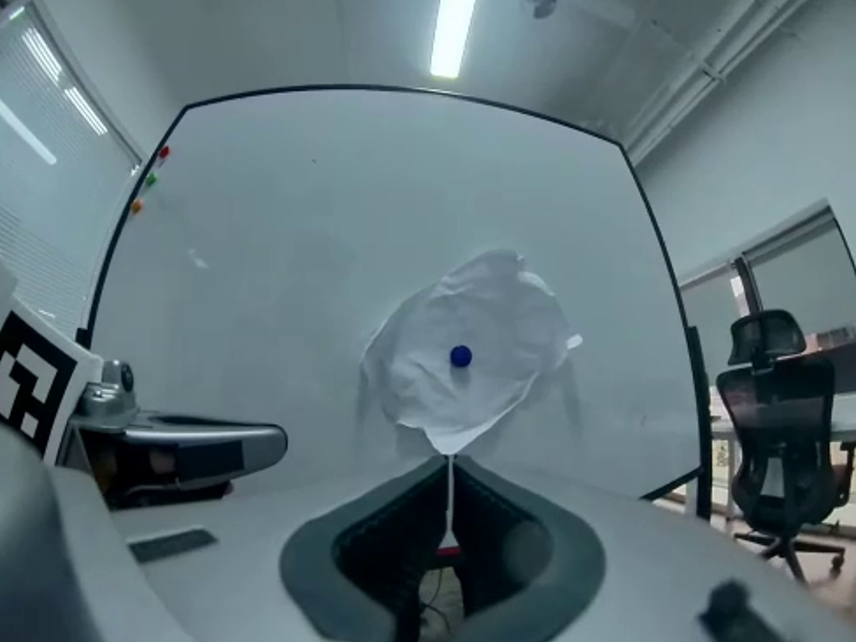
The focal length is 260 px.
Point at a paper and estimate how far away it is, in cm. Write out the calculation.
Pixel: (493, 307)
Opposite edges: (419, 293), (514, 406)
Apparent size = √((514 - 419)² + (406 - 293)²) = 148 px
Actual size ≈ 20.8 cm
Distance from the camera = focal length × actual size / apparent size = 260 × 20.8 / 148 = 36.5 cm
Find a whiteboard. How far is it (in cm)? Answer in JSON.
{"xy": [295, 214], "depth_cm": 36.3}
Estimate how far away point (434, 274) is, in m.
0.383
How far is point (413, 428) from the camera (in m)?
0.326
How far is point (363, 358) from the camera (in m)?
0.330
